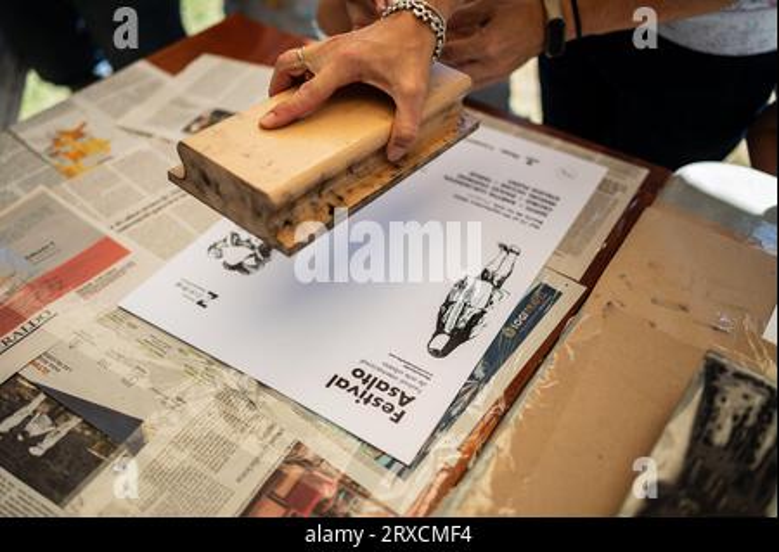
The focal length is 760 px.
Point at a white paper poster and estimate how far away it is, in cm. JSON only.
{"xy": [378, 301], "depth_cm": 63.0}
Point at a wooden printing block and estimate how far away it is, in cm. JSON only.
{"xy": [314, 158], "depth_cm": 52.6}
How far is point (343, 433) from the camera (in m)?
0.560
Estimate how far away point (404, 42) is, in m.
0.569
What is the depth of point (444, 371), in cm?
58.7
